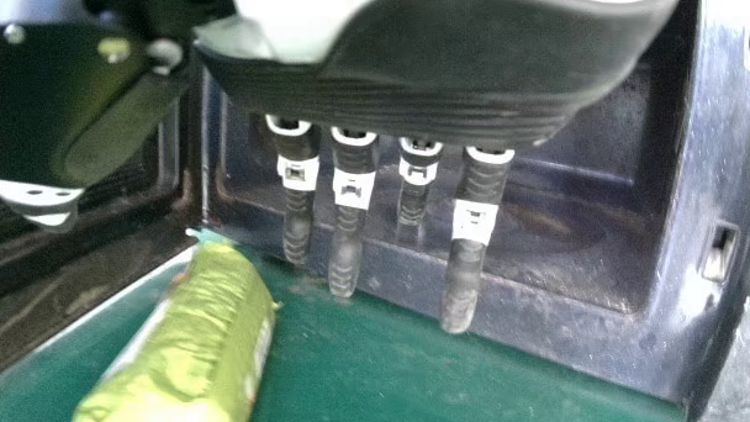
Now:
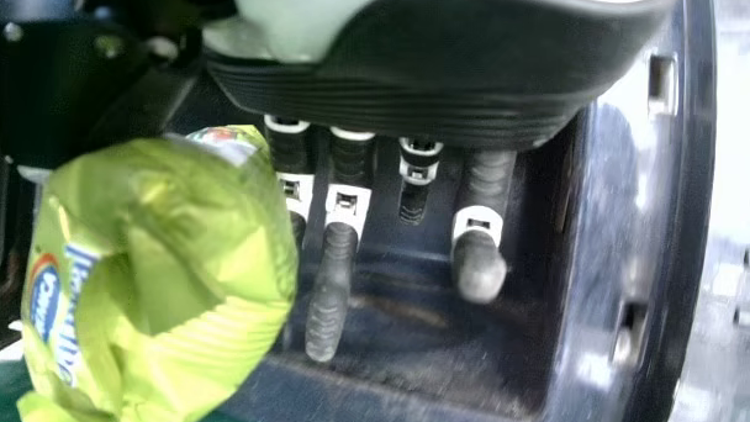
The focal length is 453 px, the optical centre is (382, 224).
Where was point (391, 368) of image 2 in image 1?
[522, 266]
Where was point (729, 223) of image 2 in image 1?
out of view
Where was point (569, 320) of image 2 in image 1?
[671, 236]
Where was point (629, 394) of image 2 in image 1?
[715, 303]
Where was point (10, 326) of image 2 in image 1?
[186, 232]
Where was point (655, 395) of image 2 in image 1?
[734, 306]
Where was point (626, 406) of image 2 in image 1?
[710, 313]
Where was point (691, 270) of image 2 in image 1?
out of view
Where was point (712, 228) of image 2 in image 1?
out of view
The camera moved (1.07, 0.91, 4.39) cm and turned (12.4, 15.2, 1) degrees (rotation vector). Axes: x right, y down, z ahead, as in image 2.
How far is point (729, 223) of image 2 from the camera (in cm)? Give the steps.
In image 1: out of view, so can't triangulate
Depth by eye ≈ 12.4 cm
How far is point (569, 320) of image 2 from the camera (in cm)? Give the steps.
In image 1: (671, 236)
Lens distortion: too large to triangulate
Depth by eye ≈ 15.7 cm
